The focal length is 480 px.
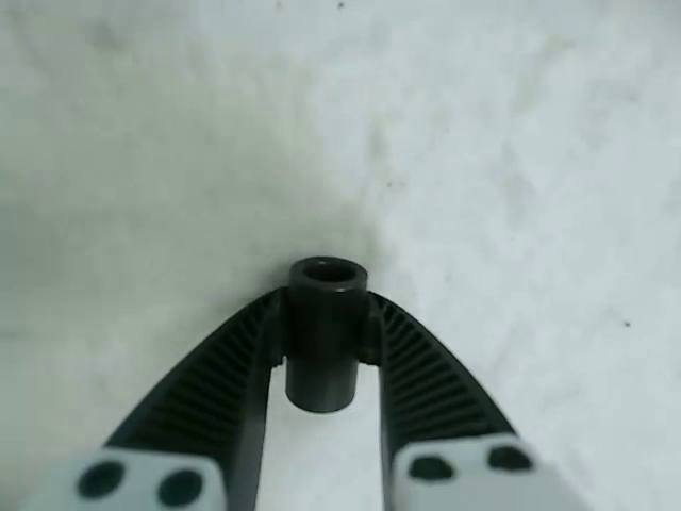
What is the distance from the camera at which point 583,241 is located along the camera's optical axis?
146 millimetres

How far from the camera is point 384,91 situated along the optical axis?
0.428 ft

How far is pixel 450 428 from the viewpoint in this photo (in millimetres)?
91

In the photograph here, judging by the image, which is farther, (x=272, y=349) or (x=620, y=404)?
(x=620, y=404)

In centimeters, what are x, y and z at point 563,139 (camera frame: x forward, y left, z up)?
(13.7, -6.0, 3.3)

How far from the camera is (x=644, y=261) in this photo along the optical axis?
149 millimetres

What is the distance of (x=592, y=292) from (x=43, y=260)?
0.538 ft

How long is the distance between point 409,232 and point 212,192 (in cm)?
5.8

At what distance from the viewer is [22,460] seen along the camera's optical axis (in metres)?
0.154

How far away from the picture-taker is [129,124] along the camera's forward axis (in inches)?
5.05

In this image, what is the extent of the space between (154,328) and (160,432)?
0.064m

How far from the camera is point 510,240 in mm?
145

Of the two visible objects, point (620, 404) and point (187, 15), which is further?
point (620, 404)

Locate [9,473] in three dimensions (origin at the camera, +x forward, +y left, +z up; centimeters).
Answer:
(15.4, 11.1, -7.0)

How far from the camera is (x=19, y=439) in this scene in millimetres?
152

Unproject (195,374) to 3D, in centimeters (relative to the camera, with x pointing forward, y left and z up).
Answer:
(10.2, 3.3, -2.5)

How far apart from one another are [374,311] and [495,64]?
7.4 cm

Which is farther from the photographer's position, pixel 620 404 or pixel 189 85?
pixel 620 404

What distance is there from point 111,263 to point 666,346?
6.96 inches

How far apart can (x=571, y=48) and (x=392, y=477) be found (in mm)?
117

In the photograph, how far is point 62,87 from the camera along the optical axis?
0.124 metres
